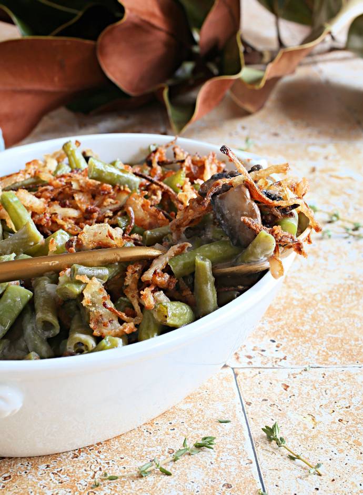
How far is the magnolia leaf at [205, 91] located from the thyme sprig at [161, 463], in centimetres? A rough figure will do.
My estimate is 33 centimetres.
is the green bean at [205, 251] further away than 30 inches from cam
no
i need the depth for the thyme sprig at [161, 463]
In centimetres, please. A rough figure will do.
I'd say 40 centimetres.
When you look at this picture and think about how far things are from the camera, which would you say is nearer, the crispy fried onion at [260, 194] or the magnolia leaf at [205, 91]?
That's the crispy fried onion.
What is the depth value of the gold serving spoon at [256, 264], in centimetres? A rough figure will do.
Approximately 39 centimetres.
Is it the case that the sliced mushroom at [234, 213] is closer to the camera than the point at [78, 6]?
yes
